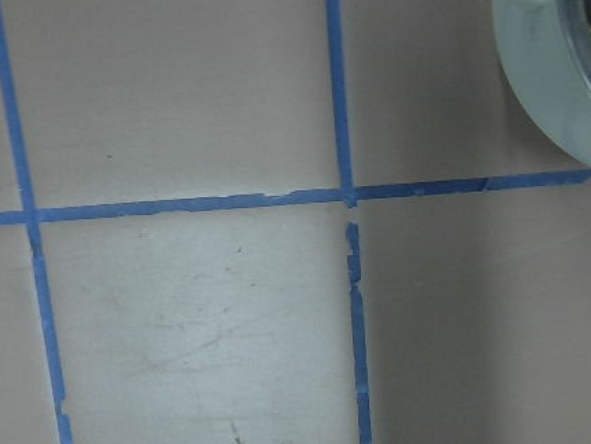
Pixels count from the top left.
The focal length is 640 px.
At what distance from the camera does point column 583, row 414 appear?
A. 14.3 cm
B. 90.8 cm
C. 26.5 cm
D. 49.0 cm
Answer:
D
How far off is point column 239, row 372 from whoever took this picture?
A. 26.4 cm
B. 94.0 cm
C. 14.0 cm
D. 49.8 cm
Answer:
D
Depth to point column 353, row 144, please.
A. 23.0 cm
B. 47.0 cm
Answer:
B
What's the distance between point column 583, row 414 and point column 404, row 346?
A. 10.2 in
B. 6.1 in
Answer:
B
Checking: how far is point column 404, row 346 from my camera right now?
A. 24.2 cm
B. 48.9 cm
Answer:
B
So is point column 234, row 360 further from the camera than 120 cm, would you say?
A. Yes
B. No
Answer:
B
